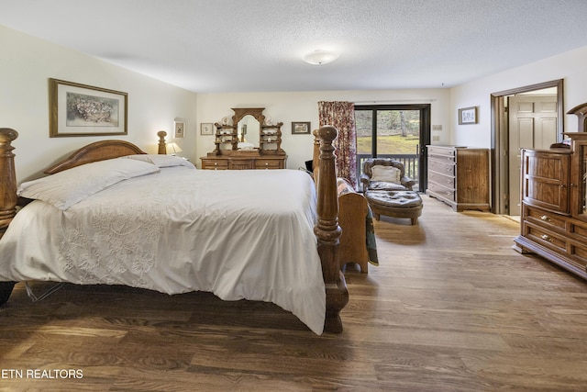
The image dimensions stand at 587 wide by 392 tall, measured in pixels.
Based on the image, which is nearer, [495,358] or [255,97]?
[495,358]

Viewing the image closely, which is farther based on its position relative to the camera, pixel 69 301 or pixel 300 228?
pixel 69 301

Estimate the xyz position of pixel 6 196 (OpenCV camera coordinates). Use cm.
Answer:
(-198, 0, 202)

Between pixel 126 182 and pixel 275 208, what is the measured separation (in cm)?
165

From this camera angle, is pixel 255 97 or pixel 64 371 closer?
pixel 64 371

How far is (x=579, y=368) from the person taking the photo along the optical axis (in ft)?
4.88

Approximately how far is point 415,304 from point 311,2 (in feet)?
7.58

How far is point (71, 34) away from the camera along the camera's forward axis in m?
2.65

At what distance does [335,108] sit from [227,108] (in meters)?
2.24

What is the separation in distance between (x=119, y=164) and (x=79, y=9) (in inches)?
49.4

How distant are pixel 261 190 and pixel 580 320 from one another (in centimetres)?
230

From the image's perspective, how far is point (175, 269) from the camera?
1803mm

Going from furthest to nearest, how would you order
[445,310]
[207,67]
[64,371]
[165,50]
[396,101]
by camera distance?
1. [396,101]
2. [207,67]
3. [165,50]
4. [445,310]
5. [64,371]

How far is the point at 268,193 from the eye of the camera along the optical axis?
2.14 meters

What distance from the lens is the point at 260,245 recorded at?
169 centimetres

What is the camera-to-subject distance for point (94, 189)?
87.9 inches

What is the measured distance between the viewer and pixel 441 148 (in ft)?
17.1

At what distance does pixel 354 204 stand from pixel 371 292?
0.74m

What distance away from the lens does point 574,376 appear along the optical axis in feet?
4.70

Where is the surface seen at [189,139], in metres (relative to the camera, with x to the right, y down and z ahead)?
(-2.10, -1.15, 5.88)

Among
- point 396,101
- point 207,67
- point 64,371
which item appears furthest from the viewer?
point 396,101

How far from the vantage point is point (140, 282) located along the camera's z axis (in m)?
1.86

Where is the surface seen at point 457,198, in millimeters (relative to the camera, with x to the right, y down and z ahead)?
(2727, 46, 4855)
